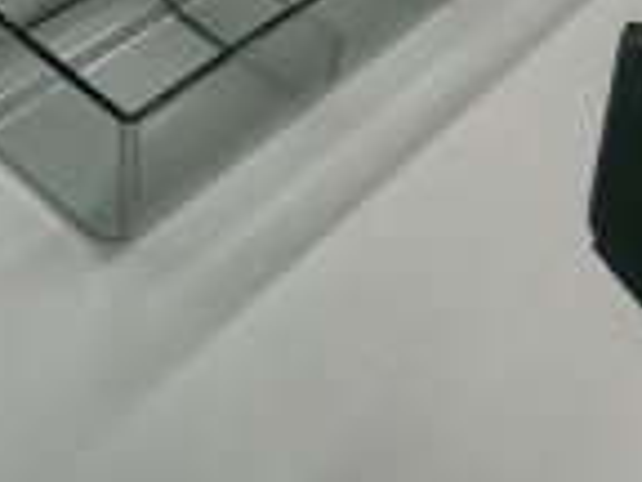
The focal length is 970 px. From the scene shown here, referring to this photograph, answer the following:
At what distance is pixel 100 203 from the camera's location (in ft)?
0.60

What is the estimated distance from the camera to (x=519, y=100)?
238 millimetres

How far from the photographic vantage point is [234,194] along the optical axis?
209 mm

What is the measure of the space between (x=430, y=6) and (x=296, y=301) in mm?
88

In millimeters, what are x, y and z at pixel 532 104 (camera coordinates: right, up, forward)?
(50, 33, 238)

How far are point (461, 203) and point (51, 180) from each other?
0.09 meters

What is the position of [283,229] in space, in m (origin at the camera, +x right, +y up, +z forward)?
(-0.009, 0.003, 0.206)

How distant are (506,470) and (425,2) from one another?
11.2 centimetres

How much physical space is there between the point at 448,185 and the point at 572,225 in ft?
0.09

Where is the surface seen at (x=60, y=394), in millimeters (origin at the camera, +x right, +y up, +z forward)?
(-48, -28, 176)

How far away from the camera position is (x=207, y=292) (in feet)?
0.64

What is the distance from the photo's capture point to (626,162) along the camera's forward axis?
10.7 cm

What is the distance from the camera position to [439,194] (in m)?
0.22

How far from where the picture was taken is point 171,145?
0.18m

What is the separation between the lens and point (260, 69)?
18.4 cm

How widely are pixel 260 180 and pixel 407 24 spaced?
0.06 metres

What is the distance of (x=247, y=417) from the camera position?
0.590 ft
